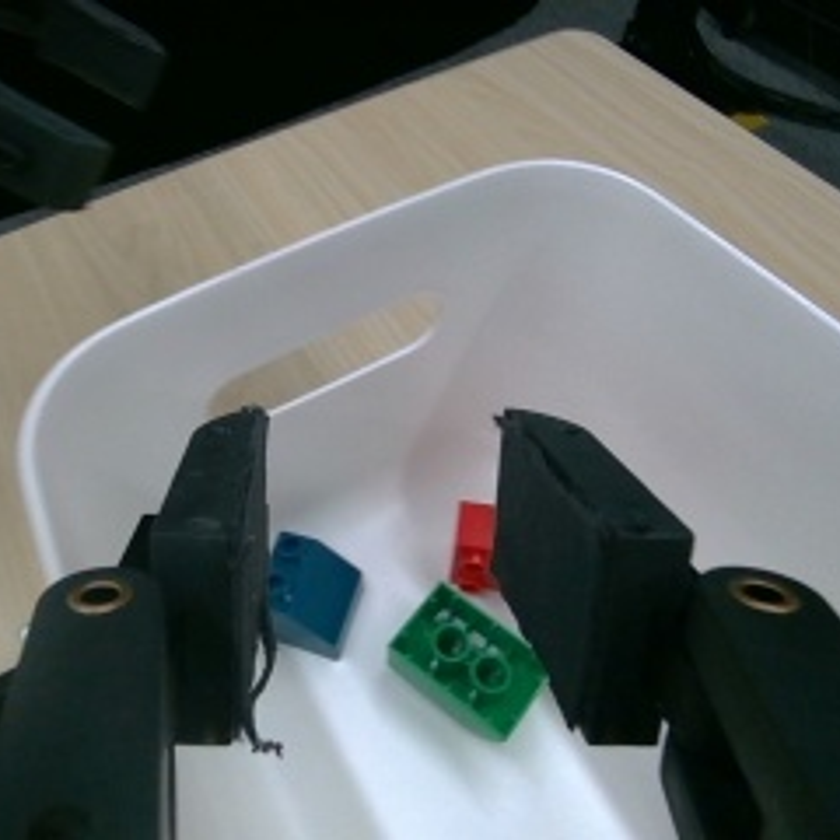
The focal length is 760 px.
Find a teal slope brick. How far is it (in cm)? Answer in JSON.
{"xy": [460, 656], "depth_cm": 25.8}
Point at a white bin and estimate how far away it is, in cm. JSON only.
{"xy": [614, 323], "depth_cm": 23.8}
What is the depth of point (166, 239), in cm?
43.2
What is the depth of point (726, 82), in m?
1.45
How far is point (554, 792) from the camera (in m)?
0.25
